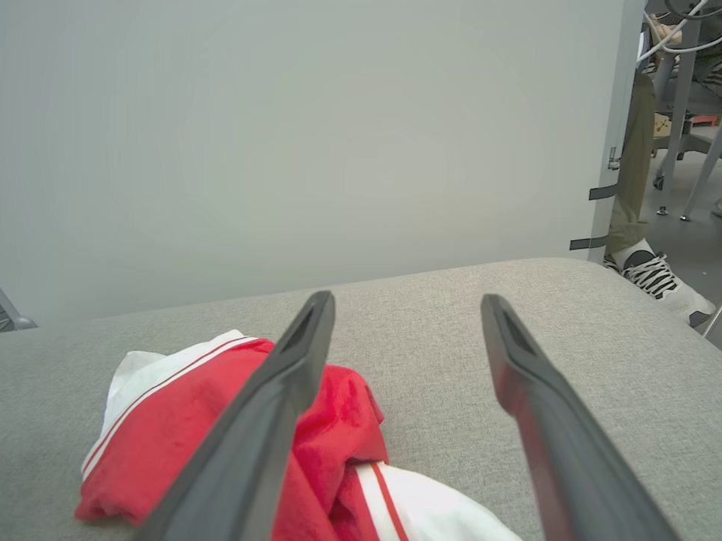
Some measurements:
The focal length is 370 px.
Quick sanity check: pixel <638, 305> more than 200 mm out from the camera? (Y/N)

Y

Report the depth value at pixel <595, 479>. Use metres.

0.054 m

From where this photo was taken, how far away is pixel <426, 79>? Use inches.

21.2 in

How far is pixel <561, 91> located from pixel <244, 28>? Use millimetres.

475 mm

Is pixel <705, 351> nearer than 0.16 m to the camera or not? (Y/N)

N

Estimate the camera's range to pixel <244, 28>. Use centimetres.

53.1 cm

